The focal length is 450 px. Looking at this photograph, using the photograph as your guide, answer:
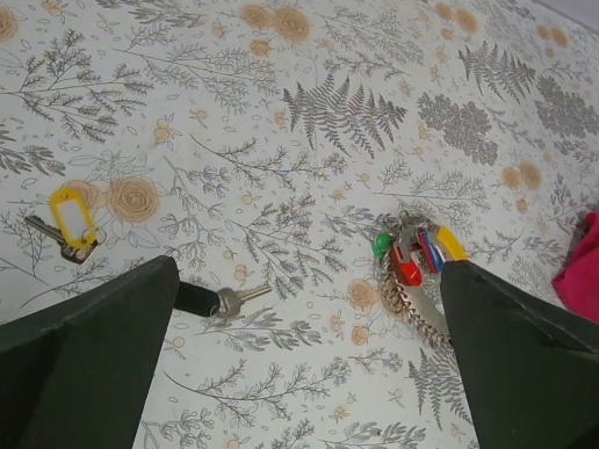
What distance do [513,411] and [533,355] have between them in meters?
0.018

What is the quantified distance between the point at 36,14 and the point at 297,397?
389 millimetres

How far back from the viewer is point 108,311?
0.104 metres

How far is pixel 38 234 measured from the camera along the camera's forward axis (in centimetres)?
33.7

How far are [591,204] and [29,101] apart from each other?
0.687m

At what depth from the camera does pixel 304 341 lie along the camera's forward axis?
0.397 meters

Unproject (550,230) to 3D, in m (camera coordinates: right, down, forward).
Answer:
(0.328, 0.008, 0.572)

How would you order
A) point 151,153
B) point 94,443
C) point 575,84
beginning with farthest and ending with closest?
point 575,84 > point 151,153 > point 94,443

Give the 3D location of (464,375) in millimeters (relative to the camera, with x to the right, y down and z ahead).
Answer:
(49, 44, 131)

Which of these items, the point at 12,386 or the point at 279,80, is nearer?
the point at 12,386

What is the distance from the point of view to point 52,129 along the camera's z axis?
1.183 ft

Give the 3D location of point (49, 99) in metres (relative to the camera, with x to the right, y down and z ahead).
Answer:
(-0.201, -0.101, 0.366)

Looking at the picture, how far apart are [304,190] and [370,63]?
0.194m

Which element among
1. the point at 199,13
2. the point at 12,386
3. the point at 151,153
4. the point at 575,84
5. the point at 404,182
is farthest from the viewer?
the point at 575,84

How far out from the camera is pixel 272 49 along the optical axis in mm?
469

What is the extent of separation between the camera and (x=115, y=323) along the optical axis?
0.108 meters

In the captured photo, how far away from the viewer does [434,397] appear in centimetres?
43.4

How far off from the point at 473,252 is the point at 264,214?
25.0 cm

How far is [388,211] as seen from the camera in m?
0.473

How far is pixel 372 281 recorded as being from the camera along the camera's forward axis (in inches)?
17.38

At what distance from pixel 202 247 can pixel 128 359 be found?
0.890ft

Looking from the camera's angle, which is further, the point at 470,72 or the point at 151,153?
the point at 470,72

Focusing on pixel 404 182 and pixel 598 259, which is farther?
pixel 598 259
